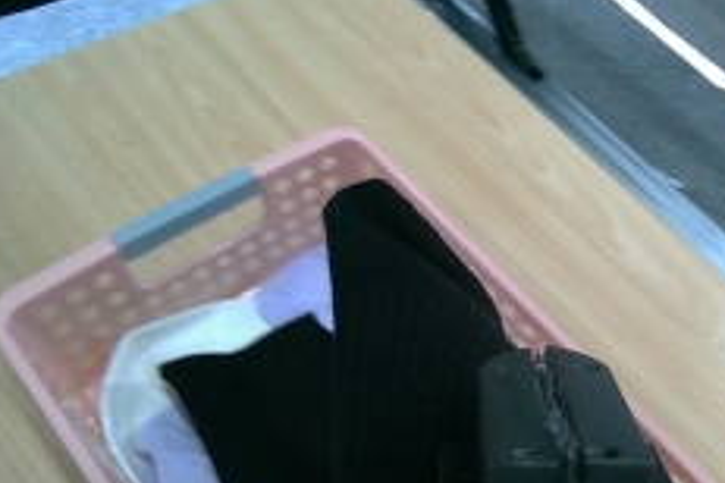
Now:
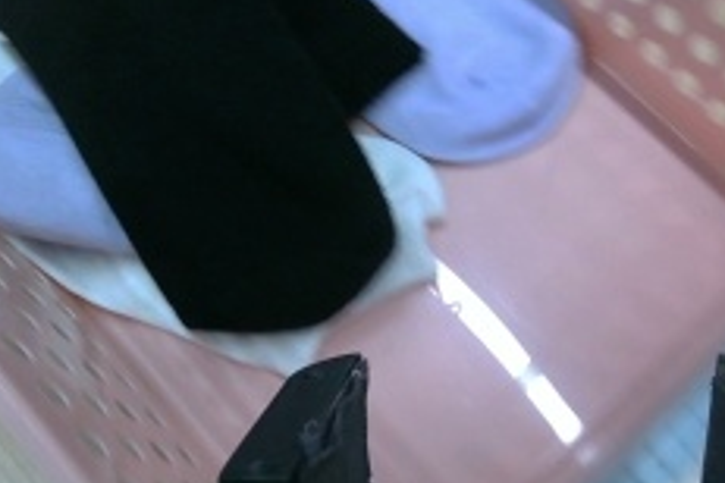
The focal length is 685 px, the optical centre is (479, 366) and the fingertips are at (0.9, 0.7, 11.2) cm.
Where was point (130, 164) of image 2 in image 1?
[246, 479]
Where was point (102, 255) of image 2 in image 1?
out of view
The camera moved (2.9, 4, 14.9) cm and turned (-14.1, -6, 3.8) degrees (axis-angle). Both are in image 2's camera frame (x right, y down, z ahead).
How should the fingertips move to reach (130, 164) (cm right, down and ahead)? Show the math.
Match in image 1: (246, 479)
Lens distortion: small
Corrected for the turn = (246, 479) rotated by (14.1, 6, -3.8) degrees = (328, 321)
Disparity in x = 328 - 130 = 198 px
Pixels from centre = 328 - 479 = -151 px
Depth = (focal length · move right - pixels from centre · move ahead) / disparity = (685 · 2.9 - (-151) · 14.9) / 198 = (1986.5 - (-2249.9)) / 198 = 4236.4 / 198 = 21.4 cm
Right of the camera = (x - centre x) · depth / focal length = (130 - 479) · 21.4 / 685 = -10.9 cm
Down from the camera = (y - centre y) · depth / focal length = (164 - 366) · 21.4 / 685 = -6.3 cm
From the fingertips = (right, down, depth) - fingertips = (-10.9, -6.3, 21.4) - (0.9, 0.7, 11.2) = (-11.8, -7.0, 10.2) cm
Would the fingertips close on that exact spot? no
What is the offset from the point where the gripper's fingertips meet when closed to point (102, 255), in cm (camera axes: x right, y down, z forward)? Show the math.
Match in image 1: out of view, so can't triangulate
Depth by eye ≈ 21.9 cm
Right of the camera ≈ -12.2 cm
Down from the camera ≈ -3.6 cm
From the fingertips = (right, down, depth) - fingertips = (-12.2, -3.6, 21.9) - (0.9, 0.7, 11.2) = (-13.1, -4.3, 10.7) cm
Would the fingertips close on that exact spot? no
